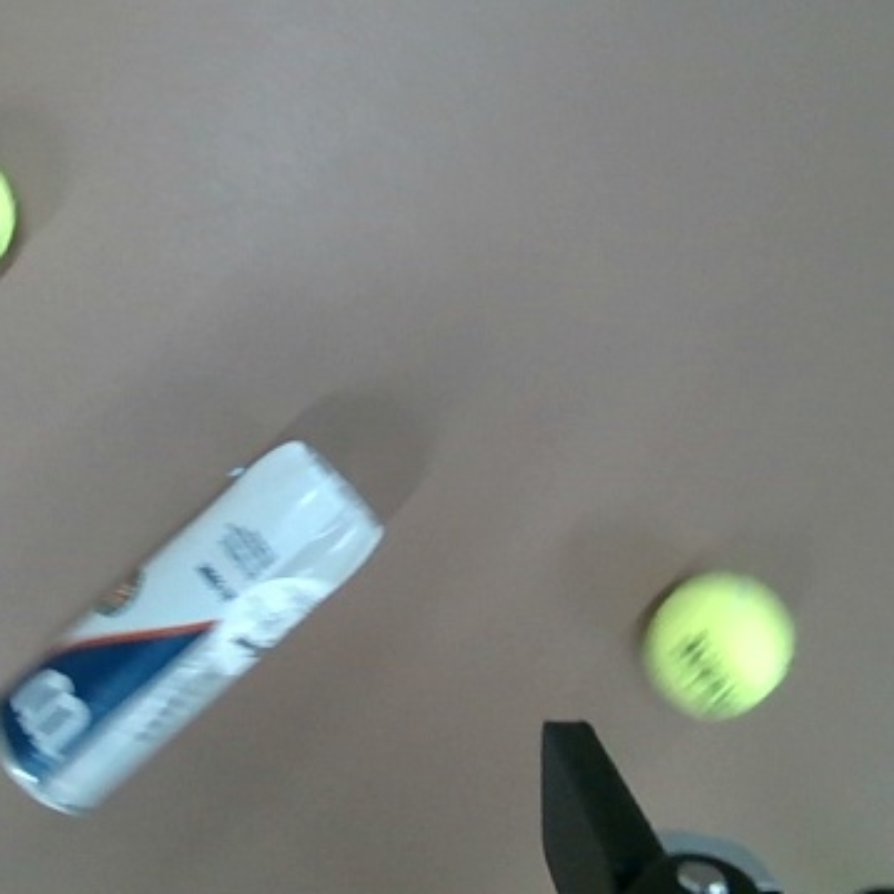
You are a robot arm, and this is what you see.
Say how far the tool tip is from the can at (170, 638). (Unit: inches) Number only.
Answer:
12.4
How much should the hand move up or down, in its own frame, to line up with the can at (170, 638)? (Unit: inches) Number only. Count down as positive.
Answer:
3.7
